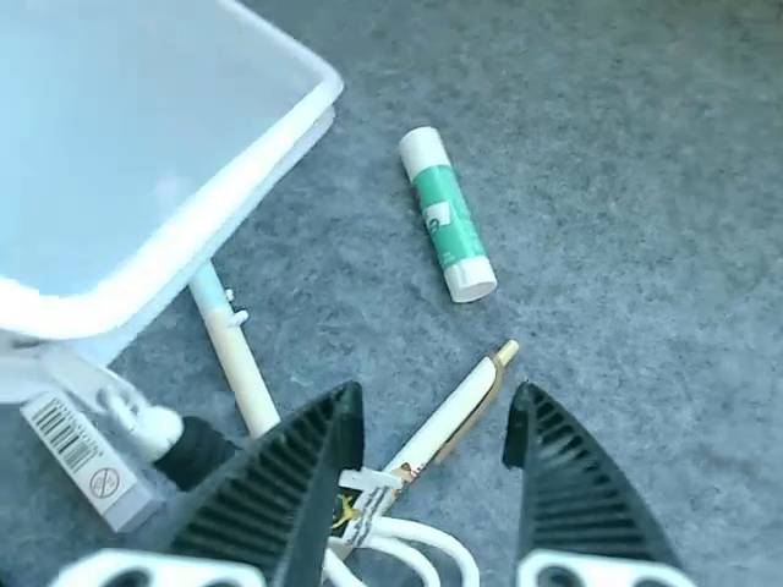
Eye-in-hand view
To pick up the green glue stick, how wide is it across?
1.9 centimetres
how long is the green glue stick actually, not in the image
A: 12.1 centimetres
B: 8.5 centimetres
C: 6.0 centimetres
B: 8.5 centimetres
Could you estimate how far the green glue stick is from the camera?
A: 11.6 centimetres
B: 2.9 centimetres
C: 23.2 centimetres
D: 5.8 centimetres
C: 23.2 centimetres
